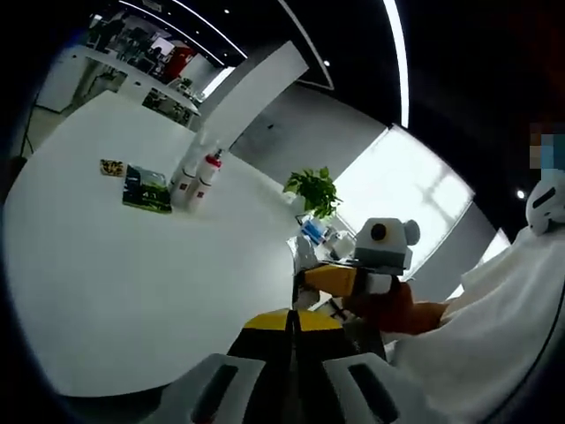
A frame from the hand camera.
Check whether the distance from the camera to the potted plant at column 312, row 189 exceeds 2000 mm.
No
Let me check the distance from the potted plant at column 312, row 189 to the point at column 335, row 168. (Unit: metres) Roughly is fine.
Best guess: 1.63 m.
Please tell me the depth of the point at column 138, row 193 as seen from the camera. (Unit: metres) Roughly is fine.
About 0.28 m from the camera.
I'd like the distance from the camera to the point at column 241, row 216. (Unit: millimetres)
About 589 mm.
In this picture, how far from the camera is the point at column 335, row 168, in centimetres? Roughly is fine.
Somewhere near 262 cm.
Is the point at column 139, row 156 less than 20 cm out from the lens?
No
